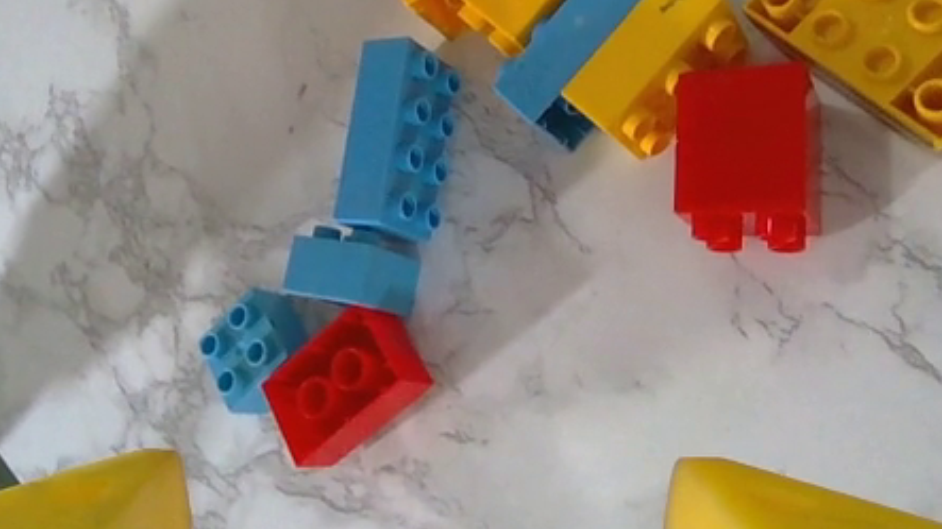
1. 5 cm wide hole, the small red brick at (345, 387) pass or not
yes
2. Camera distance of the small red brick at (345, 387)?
about 26.3 cm
